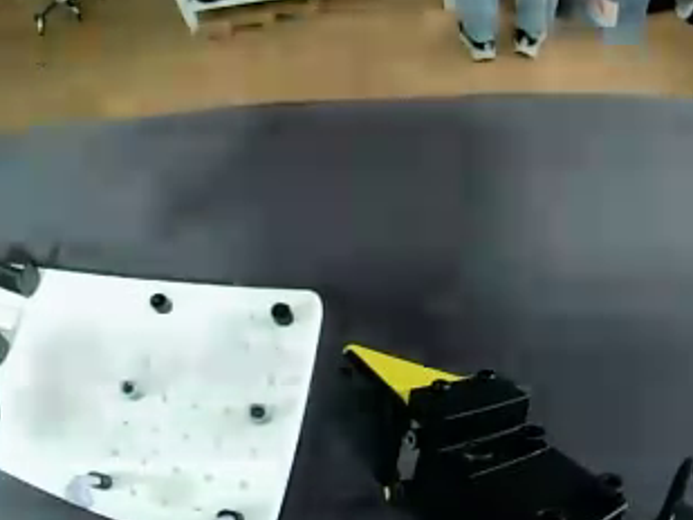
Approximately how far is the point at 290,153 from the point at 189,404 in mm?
202

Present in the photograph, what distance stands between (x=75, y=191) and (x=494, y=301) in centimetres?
35.2

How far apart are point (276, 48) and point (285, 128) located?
1.505m

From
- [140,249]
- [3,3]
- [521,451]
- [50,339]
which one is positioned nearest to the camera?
[521,451]

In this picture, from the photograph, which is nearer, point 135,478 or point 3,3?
point 135,478

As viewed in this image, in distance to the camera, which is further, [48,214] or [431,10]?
[431,10]

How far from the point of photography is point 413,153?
0.346 metres

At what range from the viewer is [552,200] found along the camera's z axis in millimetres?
311

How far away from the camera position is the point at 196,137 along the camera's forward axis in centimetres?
38.6

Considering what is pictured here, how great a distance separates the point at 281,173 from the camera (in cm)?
35.1

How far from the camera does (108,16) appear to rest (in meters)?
2.096

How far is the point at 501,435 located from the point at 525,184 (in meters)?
0.268

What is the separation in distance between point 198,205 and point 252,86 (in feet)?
4.532

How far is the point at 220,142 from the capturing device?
377 mm

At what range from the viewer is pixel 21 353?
0.276 meters

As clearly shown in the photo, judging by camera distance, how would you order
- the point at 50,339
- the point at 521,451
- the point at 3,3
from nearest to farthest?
1. the point at 521,451
2. the point at 50,339
3. the point at 3,3

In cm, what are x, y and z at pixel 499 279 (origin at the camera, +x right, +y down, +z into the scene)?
(9.7, 1.4, 28.7)

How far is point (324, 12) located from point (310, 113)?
166.6 centimetres

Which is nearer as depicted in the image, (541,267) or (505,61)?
(541,267)

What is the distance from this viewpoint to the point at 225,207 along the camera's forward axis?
0.339 metres

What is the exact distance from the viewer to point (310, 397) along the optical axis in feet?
0.856

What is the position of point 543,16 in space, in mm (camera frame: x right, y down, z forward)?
(715, -729, 1331)

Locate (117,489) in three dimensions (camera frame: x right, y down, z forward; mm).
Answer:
(-117, 138, 228)
